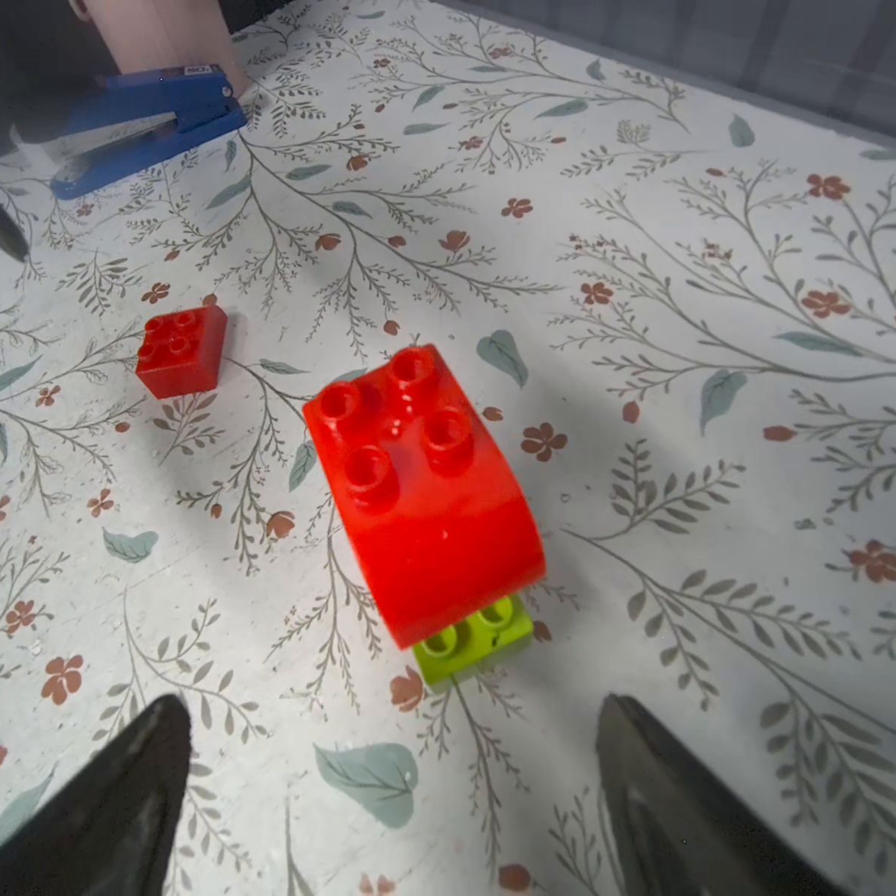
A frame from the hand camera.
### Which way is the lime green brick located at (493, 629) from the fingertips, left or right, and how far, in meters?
0.023 m to the right

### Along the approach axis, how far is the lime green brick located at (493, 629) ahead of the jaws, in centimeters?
about 3.3 cm

